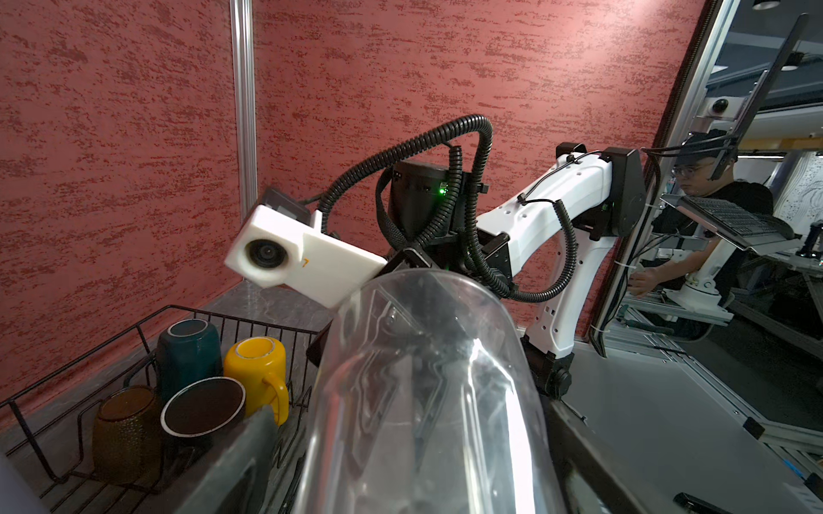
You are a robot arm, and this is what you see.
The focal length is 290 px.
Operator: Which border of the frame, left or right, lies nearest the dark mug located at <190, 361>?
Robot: Left
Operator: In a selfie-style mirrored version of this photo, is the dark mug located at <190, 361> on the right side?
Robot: Yes
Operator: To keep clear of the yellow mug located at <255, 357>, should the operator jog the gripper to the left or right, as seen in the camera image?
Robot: Right
